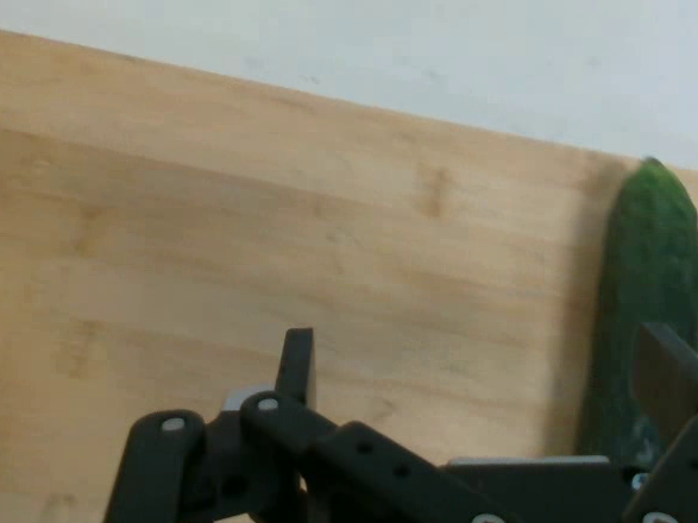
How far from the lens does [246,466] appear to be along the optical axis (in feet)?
0.432

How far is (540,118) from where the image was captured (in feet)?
1.096

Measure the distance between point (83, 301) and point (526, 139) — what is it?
209 millimetres

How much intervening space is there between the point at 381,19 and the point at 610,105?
0.115m

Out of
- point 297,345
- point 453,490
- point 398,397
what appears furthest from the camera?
point 398,397

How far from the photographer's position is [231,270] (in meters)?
0.315

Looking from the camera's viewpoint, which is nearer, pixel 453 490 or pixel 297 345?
pixel 453 490

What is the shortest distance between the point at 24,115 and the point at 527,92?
0.230 m

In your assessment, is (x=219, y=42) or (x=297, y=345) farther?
(x=219, y=42)

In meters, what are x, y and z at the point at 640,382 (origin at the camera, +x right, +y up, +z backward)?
(0.071, -0.029, -0.176)

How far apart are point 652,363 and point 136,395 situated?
0.691 feet

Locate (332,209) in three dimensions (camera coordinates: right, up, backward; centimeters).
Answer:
(-0.7, 2.3, -32.2)

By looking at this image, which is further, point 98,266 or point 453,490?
point 98,266

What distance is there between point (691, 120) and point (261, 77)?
20.0cm

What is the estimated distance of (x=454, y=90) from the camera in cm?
33.7

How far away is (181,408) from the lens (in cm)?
30.1

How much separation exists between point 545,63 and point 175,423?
0.273 meters

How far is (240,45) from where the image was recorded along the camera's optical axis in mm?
341

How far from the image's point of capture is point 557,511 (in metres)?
0.107

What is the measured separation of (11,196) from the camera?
12.59 inches

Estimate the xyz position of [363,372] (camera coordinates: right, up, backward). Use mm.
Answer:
(6, -47, -305)

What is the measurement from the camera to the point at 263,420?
0.426ft

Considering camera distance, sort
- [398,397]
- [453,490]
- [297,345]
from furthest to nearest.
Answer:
[398,397] > [297,345] > [453,490]
